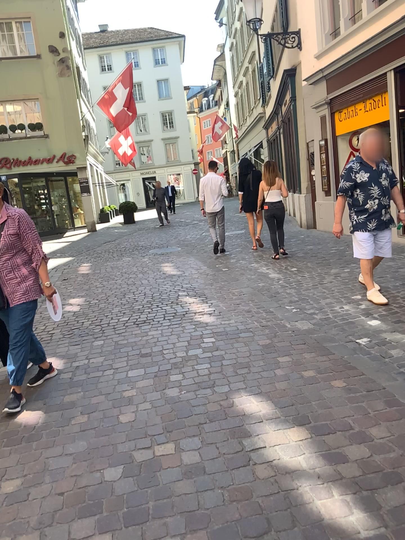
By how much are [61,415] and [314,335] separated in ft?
6.82

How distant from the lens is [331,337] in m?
3.67

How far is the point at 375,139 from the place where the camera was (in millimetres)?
4289

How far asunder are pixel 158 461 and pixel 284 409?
31.2 inches

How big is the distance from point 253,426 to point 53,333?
112 inches

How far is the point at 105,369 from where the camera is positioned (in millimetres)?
3424

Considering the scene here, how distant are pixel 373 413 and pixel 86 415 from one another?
1.66 metres

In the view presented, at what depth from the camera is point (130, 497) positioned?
1943 mm

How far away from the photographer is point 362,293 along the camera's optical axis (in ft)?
16.0

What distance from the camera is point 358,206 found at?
14.2ft

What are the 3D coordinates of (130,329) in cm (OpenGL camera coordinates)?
(-70, -59, -434)

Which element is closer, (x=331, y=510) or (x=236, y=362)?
(x=331, y=510)

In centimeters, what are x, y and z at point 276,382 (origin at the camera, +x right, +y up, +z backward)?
(48, -74, -293)

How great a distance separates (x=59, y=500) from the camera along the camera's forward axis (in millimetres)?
1995

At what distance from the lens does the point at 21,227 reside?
2.99 metres

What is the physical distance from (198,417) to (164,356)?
1.04 m

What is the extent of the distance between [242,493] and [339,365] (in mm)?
1465

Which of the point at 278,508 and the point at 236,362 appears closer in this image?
the point at 278,508

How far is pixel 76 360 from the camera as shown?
3.68m

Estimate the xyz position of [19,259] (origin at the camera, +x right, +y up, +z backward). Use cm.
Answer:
(-122, 6, -297)
